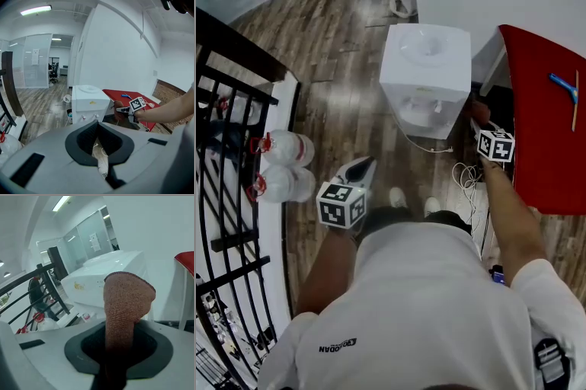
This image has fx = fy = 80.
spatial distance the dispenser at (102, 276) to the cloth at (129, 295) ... 11 centimetres
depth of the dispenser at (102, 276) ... 18 centimetres
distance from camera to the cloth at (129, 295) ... 8 centimetres
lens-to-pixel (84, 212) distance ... 223 centimetres
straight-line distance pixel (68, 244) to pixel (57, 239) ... 61 centimetres
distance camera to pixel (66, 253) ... 396 centimetres
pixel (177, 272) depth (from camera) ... 36 centimetres
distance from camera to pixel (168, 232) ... 27 centimetres
